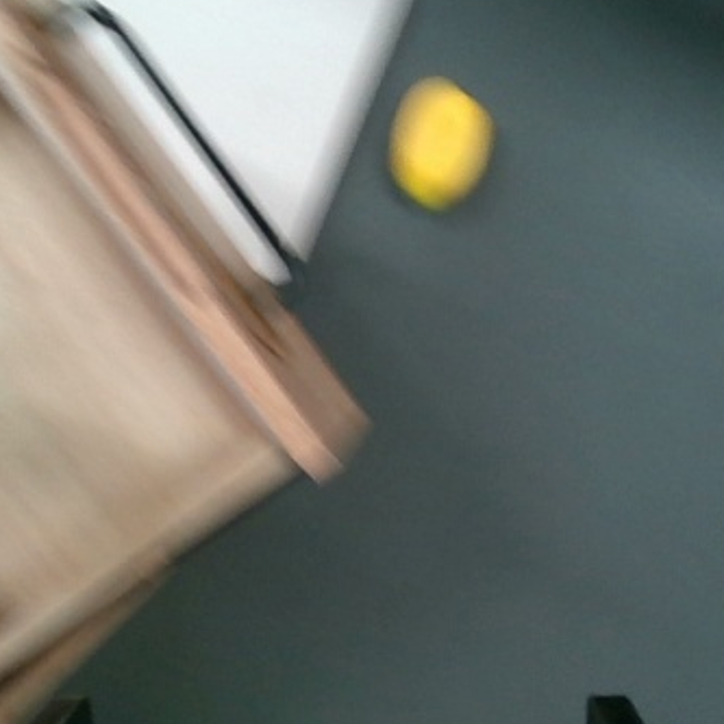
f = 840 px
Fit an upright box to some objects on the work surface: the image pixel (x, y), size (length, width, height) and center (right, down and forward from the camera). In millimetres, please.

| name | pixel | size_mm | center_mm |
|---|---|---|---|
| yellow lemon | [442, 140] | [79, 77, 40] | [55, -158, 629] |

